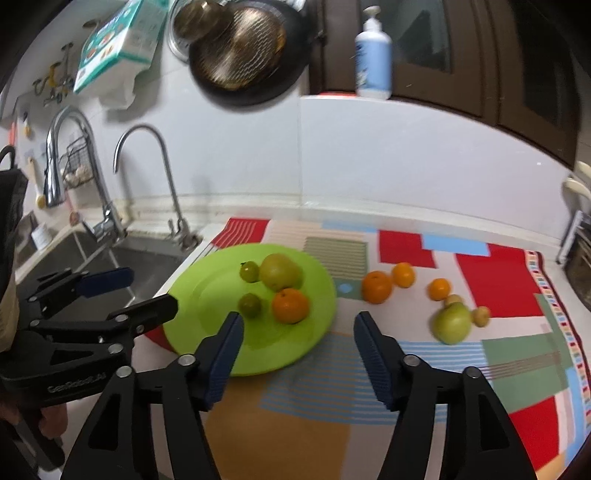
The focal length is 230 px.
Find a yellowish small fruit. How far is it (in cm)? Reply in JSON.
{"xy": [481, 315], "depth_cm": 21.8}
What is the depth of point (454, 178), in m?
0.33
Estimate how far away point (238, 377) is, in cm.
20.0
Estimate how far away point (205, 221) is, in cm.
48.3
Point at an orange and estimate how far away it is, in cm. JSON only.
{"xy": [290, 305], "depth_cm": 23.7}
